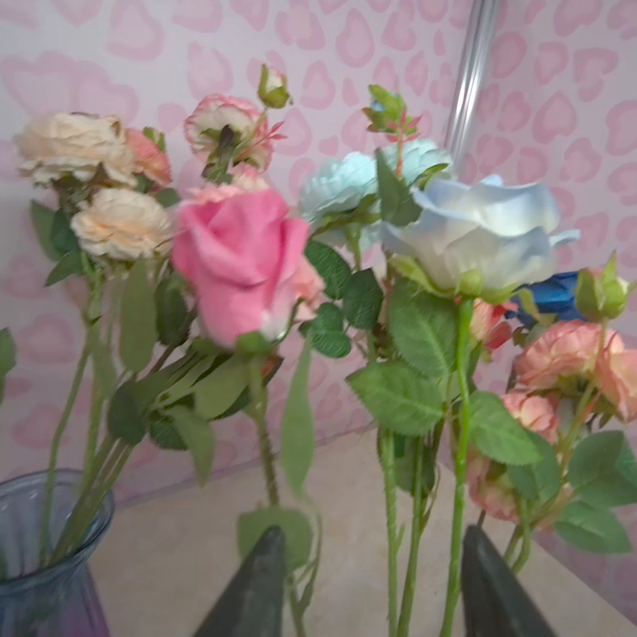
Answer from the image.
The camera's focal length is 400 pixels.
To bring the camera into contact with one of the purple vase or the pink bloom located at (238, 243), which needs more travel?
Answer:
the purple vase
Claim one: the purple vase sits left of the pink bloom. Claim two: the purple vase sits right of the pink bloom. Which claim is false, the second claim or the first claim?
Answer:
the second claim
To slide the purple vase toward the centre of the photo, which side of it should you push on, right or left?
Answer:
left
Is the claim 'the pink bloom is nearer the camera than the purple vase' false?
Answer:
no
